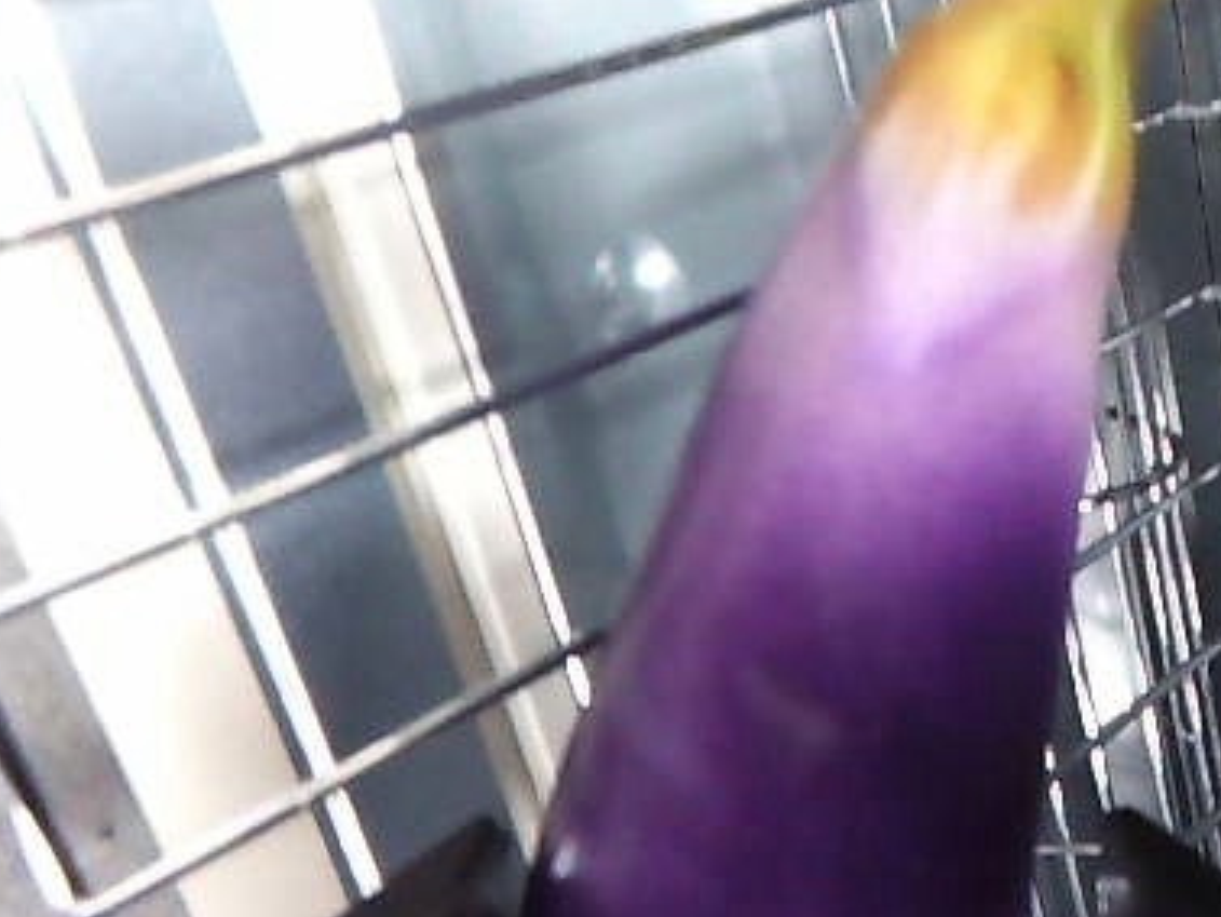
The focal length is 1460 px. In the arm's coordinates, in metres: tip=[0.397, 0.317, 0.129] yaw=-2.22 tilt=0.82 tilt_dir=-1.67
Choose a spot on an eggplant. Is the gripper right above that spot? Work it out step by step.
Eggplant: pixel (843, 711)
Where the gripper would land: (814, 861)
Gap right in the picture ≈ -0.011 m
Gap up in the picture ≈ 0.014 m
Picture right, in the arm's axes = (cos(yaw), sin(yaw)) = (cos(-2.22), sin(-2.22)) = (-0.605, -0.797)
Picture up, in the arm's axes = (-sin(yaw), cos(yaw)) = (0.797, -0.605)
Move = gap right * picture right + gap up * picture up = -0.011 * (-0.605, -0.797) + 0.014 * (0.797, -0.605) = (0.018, 0.000) m
Goal = tip + move = (0.397, 0.317) + (0.018, 0.000) = (0.415, 0.317) m
Distance to move = sqrt(0.018^2 + 0.000^2) = 0.018 m
Lined up (within 0.02 m)? 0.018 < 0.02, so yes
